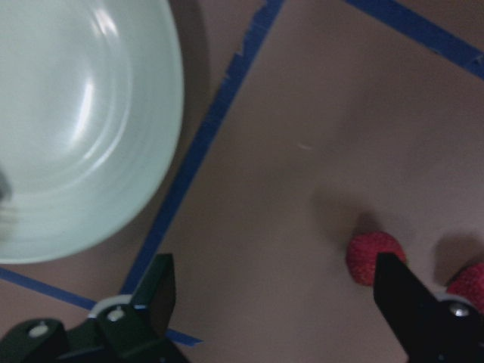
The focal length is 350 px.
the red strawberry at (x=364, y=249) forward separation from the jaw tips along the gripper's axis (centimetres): 2.7
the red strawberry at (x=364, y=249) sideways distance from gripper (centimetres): 4.9 to the right
